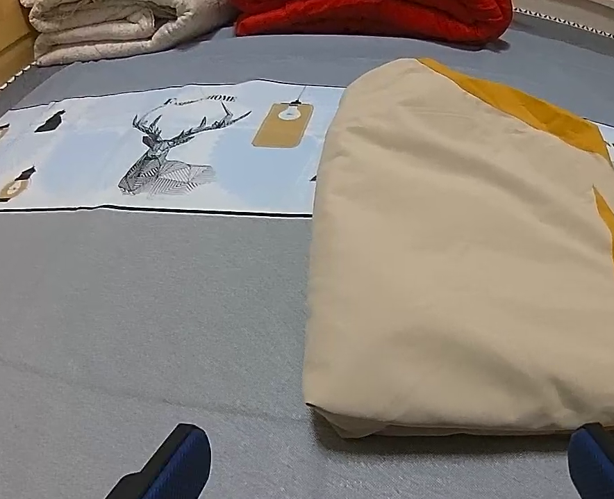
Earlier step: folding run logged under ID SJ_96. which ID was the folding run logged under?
The folding run was logged under SJ_96.
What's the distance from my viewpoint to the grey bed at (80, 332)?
331 mm
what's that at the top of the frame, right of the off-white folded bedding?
It's a folded red quilt or blanket.
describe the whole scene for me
A beige folded fabric item with mustard-yellow parts lies on a grey bed-like surface, over a white printed strip with a deer drawing. Folded off-white and red bedding sits along the back. Two dark blue and black gripper tips show at the bottom edge.
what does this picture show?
A wrist-camera view of a grey fabric surface with a folded beige and yellow cloth item, a deer-print strip and folded bedding at the back.
